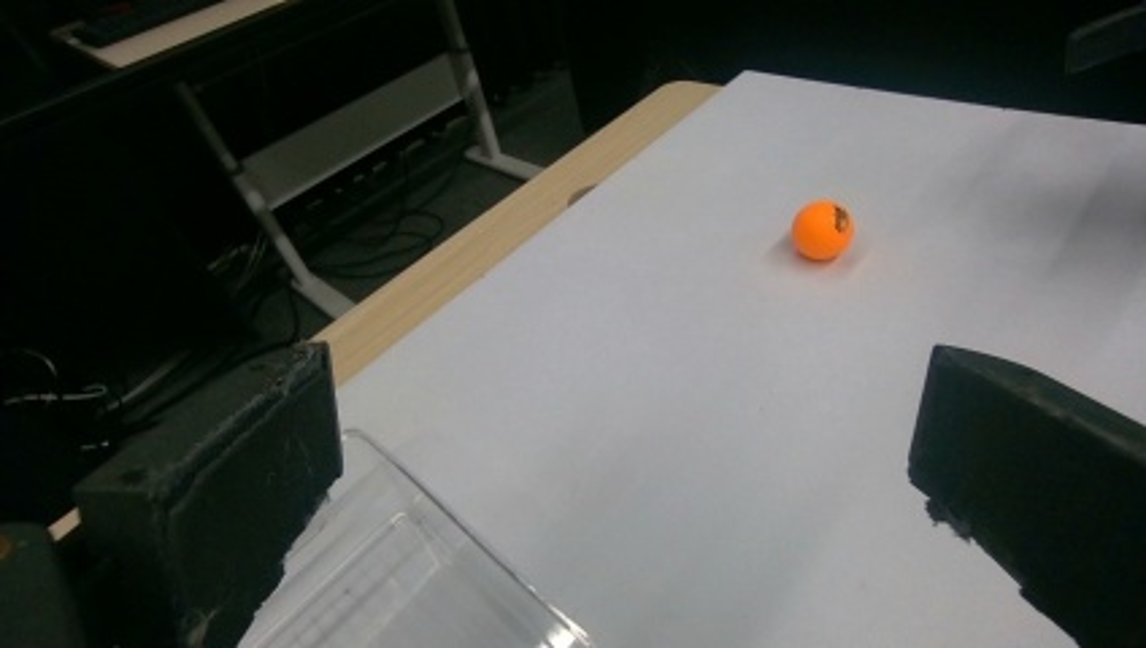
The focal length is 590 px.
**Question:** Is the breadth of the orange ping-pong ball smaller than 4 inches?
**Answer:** Yes.

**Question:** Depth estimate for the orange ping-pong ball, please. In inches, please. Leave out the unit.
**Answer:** 15.4

